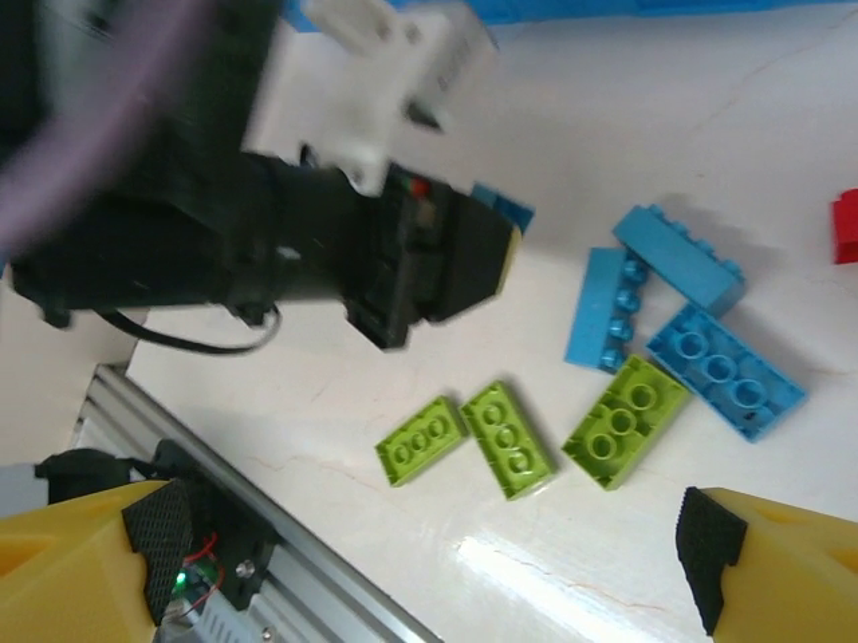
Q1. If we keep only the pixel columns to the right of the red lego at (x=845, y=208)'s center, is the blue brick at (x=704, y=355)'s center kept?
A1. no

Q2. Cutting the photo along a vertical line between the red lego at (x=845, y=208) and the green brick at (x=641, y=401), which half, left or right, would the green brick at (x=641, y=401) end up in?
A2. left

